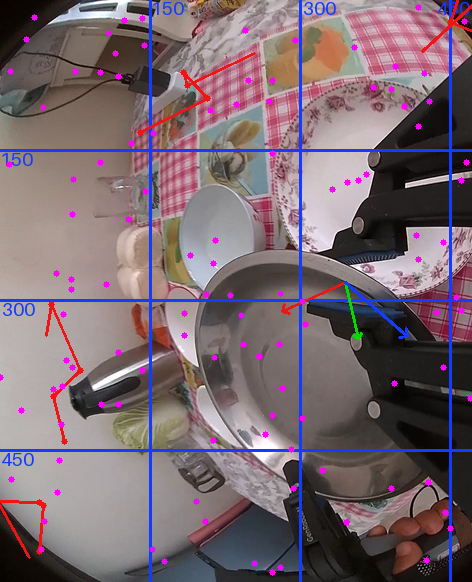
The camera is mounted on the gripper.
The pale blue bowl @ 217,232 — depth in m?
~0.248 m

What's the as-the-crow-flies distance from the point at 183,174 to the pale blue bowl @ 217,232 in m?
~0.143 m

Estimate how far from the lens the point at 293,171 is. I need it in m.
~0.183 m

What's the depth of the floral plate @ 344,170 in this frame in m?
~0.163 m

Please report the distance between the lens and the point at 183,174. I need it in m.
~0.303 m

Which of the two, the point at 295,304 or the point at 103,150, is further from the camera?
The point at 103,150

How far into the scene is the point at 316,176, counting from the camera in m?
~0.179 m

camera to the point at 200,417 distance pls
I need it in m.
~0.478 m

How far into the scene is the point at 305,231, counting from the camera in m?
~0.190 m

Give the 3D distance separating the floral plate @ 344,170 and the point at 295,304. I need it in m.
~0.124 m

